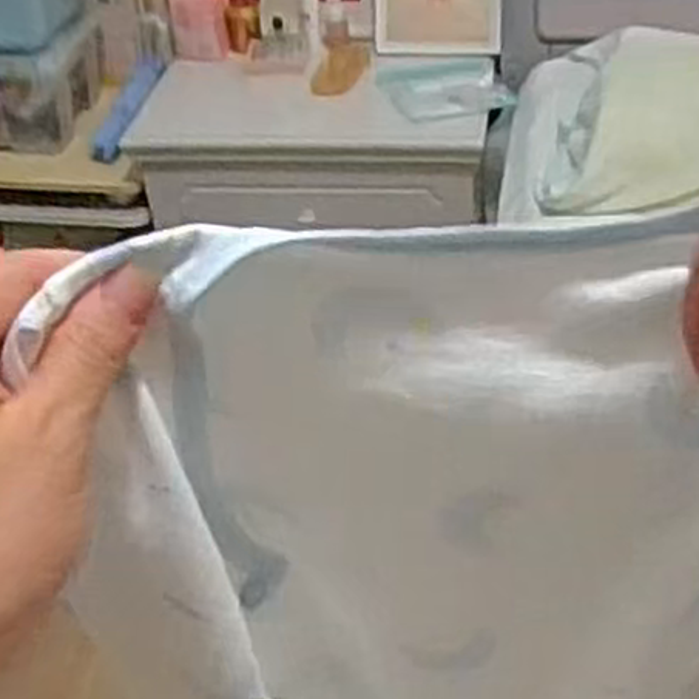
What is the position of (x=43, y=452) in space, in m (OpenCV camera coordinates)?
(-0.074, 0.026, 0.277)

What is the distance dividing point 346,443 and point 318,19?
156.0cm

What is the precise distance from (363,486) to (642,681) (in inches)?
4.96

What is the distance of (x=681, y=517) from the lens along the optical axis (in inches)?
12.77

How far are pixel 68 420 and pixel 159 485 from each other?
0.145 feet

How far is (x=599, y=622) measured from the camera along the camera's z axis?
0.365 meters

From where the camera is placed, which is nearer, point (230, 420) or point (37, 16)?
point (230, 420)

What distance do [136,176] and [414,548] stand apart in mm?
1418

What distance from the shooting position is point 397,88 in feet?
5.627

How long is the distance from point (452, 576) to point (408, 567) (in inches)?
0.61

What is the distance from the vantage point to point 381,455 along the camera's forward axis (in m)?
0.339

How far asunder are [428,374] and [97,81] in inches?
69.01

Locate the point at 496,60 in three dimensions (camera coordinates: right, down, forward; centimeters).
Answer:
(22.4, -42.5, 174.1)

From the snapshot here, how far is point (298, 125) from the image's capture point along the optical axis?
1796 millimetres

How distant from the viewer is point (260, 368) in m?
0.325

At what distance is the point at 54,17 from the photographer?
5.699ft

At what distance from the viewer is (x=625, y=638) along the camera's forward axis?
0.366 metres

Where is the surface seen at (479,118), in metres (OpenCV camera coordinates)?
(0.181, -0.309, 1.575)

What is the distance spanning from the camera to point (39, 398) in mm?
282
